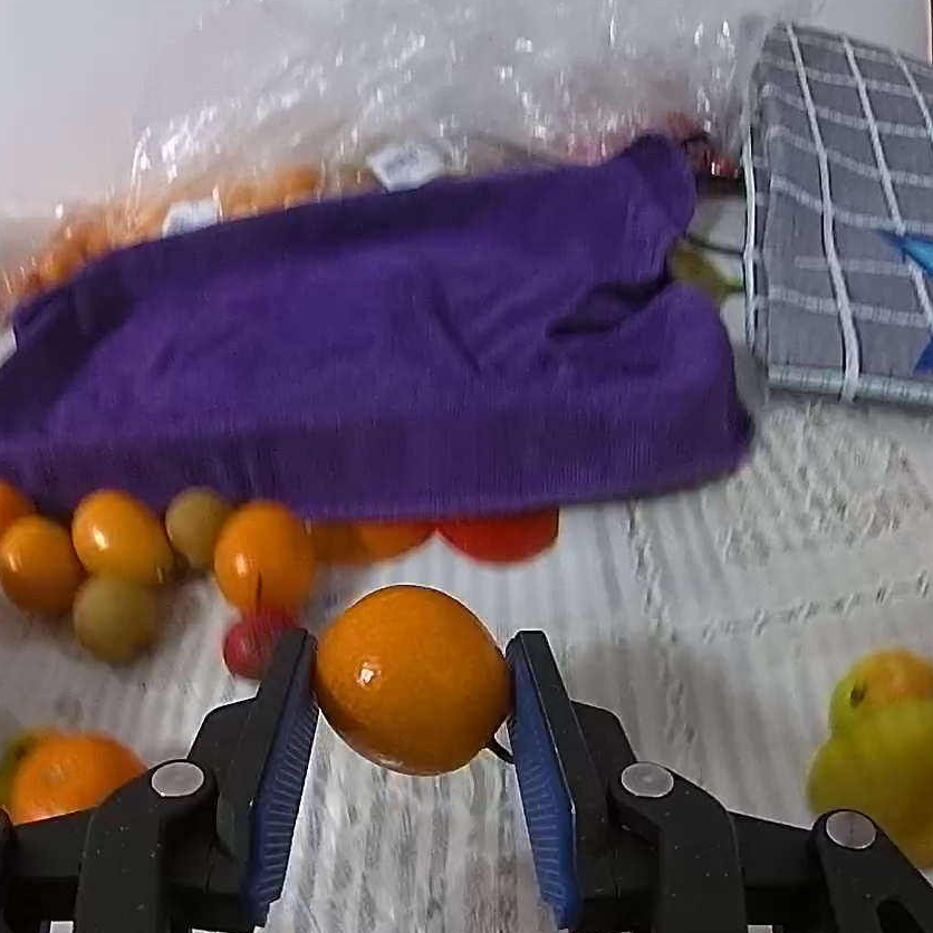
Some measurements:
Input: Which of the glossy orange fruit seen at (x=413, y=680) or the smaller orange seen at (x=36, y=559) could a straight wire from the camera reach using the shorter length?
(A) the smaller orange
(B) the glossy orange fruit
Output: B
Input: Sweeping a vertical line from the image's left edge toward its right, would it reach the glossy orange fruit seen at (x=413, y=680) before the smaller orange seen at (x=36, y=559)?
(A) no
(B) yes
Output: A
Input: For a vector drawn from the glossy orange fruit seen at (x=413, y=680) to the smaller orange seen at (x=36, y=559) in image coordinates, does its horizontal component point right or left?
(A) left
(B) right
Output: A
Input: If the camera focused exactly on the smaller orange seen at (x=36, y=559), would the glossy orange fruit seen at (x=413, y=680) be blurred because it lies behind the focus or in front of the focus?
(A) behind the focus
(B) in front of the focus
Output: B
